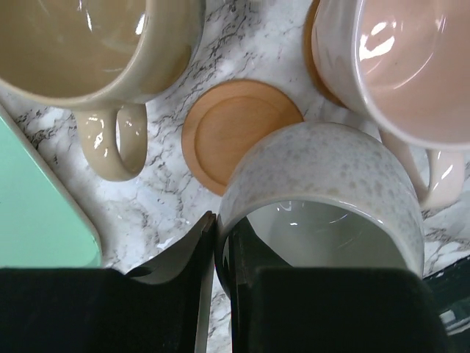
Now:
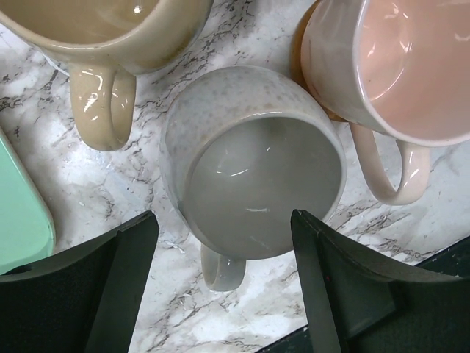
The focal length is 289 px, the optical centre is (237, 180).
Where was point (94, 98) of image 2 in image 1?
[99, 140]
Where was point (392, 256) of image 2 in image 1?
[441, 246]
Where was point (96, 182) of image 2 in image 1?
[129, 196]
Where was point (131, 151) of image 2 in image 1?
[156, 166]
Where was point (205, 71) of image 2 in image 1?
[215, 79]
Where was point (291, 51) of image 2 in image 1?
[303, 43]
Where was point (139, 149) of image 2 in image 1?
[162, 163]
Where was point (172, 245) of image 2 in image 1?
hidden
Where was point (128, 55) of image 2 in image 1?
[121, 97]
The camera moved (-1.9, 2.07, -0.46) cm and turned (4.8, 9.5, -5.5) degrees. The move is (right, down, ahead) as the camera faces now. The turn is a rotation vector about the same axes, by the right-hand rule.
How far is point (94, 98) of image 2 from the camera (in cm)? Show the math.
Same point in image 1: (99, 140)
Lens distortion: small
Corrected for the turn = (99, 140) rotated by (-4.8, -9.5, 5.5) degrees = (40, 145)
Parallax in x = 40 - 94 = -54 px
Pixels from centre = 40 - 237 = -197 px
Depth = (focal length * move right - pixels from centre * move ahead) / parallax = (289 * (-1.9) - (-197) * (-0.46)) / (-54) = (-549.1 - 90.62) / (-54) = -639.72 / (-54) = 11.8 cm
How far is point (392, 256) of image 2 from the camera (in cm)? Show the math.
Same point in image 1: (441, 246)
Lens distortion: small
Corrected for the turn = (441, 246) rotated by (-4.8, -9.5, 5.5) degrees = (372, 280)
Parallax in y = 280 - 256 = 24 px
Pixels from centre = 280 - 180 = 100 px
Depth = (focal length * move down - pixels from centre * move ahead) / parallax = (289 * 2.07 - 100 * (-0.46)) / 24 = (598.23 - (-46)) / 24 = 644.23 / 24 = 26.8 cm
